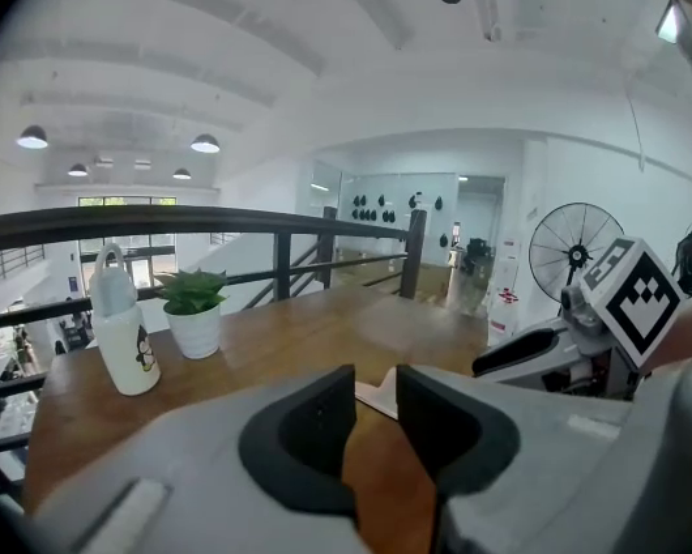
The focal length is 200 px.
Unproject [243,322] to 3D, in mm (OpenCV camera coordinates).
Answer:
(-261, 114, 481)

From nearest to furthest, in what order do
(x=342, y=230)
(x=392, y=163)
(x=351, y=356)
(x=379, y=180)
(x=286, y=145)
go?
1. (x=351, y=356)
2. (x=342, y=230)
3. (x=286, y=145)
4. (x=392, y=163)
5. (x=379, y=180)

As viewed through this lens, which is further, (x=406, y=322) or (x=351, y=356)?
(x=406, y=322)

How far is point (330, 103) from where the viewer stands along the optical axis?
2.367m

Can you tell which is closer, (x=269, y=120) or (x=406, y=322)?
(x=406, y=322)

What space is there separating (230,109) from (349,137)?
301.4cm

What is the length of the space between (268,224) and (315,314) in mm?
370

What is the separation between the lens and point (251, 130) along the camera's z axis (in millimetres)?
3728

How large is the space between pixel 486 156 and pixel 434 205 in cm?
132.2

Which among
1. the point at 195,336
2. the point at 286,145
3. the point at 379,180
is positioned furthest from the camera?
the point at 379,180

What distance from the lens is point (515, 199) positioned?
7.866 ft

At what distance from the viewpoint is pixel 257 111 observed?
10.716ft

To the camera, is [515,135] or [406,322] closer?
[406,322]

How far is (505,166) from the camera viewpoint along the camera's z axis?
7.836 ft

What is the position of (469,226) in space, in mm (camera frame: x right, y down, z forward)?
(2890, -1193, 4018)

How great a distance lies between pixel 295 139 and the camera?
9.515ft

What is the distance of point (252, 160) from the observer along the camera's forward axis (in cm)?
379.1

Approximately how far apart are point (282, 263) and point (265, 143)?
398.9 centimetres

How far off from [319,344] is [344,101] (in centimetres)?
317.2

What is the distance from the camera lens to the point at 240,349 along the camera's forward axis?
1.222ft

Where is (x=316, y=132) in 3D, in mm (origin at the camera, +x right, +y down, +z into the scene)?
(-504, -2173, 2601)

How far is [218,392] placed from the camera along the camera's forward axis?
0.849ft

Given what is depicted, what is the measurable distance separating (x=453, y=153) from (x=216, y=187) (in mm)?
6156
